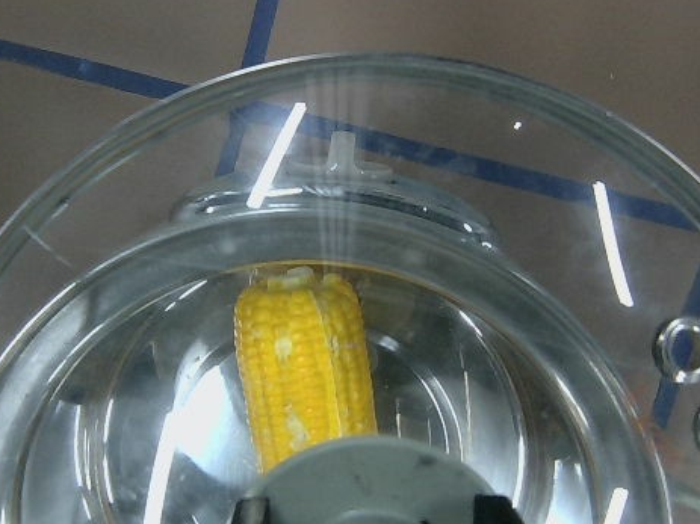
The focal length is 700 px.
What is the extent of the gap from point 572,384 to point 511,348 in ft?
0.072

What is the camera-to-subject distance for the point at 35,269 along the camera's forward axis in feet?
0.622

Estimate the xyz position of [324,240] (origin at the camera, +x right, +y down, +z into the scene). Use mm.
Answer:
(-8, -7, 220)

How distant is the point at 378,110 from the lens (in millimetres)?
341

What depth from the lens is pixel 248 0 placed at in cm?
33.3

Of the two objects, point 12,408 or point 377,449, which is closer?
point 377,449

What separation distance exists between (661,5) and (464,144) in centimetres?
10.9

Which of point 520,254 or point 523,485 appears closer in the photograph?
point 523,485

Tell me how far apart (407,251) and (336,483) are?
0.301ft

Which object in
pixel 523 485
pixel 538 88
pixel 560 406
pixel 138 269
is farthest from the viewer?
pixel 523 485

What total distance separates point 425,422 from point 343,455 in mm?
173

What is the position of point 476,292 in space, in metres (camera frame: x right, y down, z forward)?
(0.040, 0.010, 0.225)

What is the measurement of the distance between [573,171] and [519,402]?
0.119m

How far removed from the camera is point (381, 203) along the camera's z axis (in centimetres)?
21.9

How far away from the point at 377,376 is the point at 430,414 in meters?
0.030

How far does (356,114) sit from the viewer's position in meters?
0.341

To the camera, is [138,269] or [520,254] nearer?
[138,269]

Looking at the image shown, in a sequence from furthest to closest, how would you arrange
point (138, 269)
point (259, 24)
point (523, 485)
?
point (259, 24) > point (523, 485) > point (138, 269)

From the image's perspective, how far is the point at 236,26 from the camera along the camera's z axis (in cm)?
33.5

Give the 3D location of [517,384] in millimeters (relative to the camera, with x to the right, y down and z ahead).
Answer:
(70, 51, 296)

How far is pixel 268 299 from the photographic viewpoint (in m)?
0.262

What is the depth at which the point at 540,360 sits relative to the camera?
0.230m

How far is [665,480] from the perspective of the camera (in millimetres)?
227
